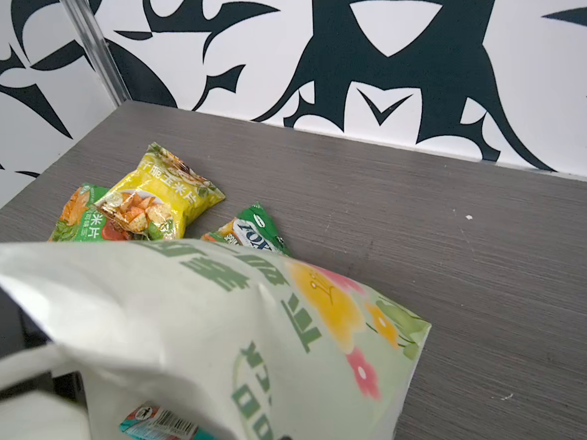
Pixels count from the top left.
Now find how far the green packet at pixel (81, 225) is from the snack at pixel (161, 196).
13.2 cm
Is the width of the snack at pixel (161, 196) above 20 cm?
nope
